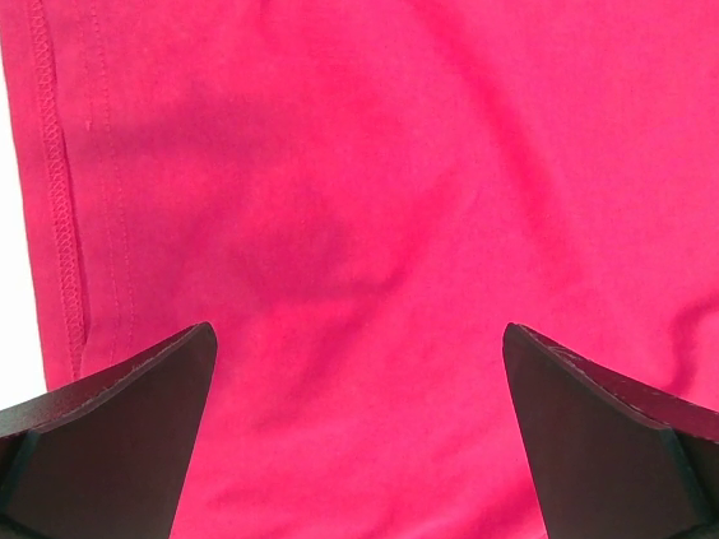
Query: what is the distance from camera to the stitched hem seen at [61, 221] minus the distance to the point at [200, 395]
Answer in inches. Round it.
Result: around 3 inches
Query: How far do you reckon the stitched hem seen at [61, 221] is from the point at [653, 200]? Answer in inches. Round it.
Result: around 11 inches
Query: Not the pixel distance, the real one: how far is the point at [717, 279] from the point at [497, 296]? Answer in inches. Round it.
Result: around 4 inches
